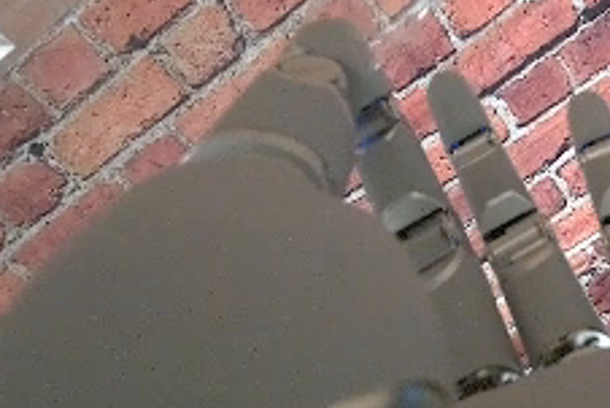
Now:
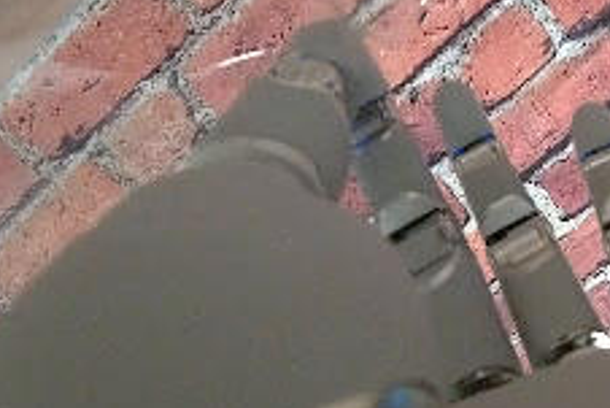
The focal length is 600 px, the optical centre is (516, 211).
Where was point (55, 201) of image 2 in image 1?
[119, 88]
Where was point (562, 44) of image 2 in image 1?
out of view
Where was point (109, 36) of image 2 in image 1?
out of view
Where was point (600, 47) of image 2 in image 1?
out of view
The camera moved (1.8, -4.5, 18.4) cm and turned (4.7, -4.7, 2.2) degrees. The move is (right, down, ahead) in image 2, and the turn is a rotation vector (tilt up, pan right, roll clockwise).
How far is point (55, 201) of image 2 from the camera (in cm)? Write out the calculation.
In image 1: (119, 88)
Lens distortion: small, but non-square pixels can throw off triangulation
Depth ≈ 54.9 cm
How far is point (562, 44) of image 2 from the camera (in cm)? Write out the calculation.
In image 1: out of view, so can't triangulate
Depth ≈ 54.2 cm
